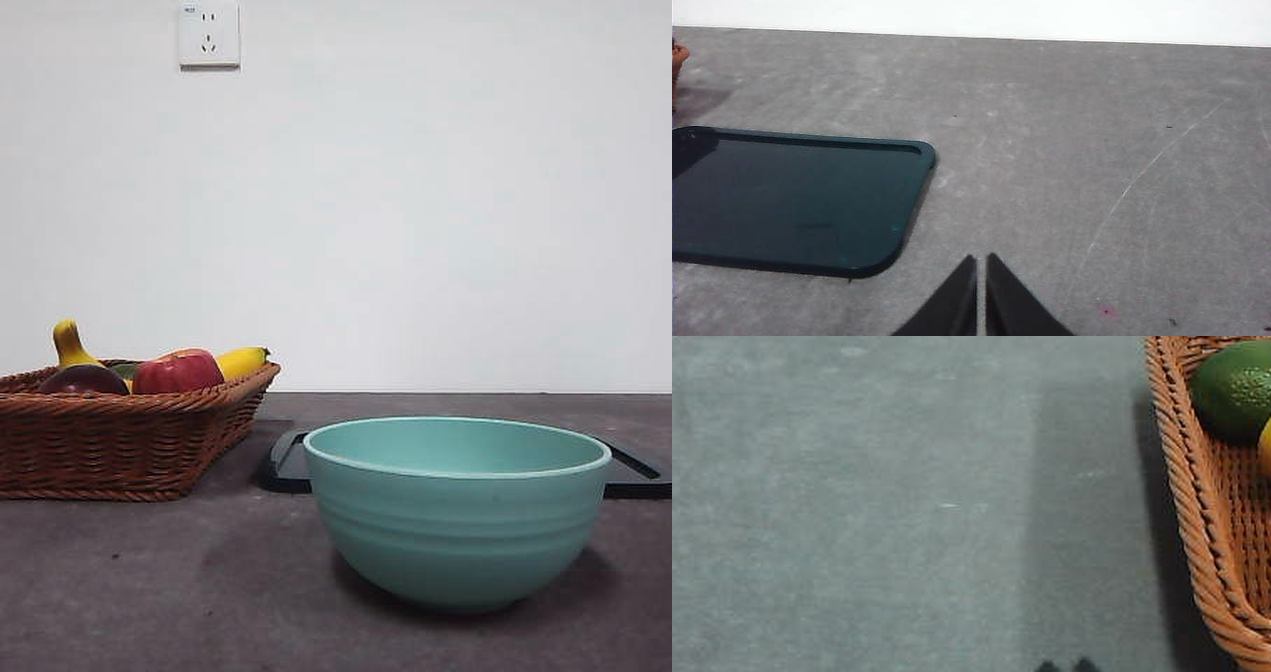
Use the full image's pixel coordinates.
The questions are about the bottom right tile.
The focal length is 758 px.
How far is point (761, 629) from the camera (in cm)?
29.2
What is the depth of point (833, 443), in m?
0.416
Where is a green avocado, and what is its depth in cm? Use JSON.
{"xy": [1246, 385], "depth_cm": 39.4}
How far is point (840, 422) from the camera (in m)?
0.438
